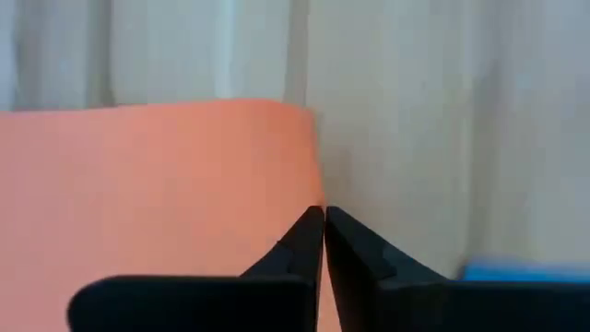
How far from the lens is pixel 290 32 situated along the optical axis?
0.18m

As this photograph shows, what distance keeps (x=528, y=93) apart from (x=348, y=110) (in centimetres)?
10.7

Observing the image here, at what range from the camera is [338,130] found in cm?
17.6

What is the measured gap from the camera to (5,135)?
180 mm

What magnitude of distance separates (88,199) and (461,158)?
22.3cm

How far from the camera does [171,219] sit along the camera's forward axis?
0.17m

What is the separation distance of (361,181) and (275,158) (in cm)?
5.2

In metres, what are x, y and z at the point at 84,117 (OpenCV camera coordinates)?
(-0.130, -0.031, 0.180)

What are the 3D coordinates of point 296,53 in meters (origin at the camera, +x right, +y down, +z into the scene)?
(-0.001, -0.070, 0.179)

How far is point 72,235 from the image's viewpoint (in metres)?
0.18

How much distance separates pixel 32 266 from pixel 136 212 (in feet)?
0.23

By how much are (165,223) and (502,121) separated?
0.21 m

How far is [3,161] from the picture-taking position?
0.589 feet

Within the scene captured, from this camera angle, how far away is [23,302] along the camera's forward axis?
0.574 feet

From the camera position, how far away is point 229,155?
0.576ft

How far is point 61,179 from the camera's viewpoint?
7.03 inches

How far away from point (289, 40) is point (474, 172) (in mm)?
134

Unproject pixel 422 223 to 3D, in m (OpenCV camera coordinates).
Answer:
(0.072, 0.032, 0.172)
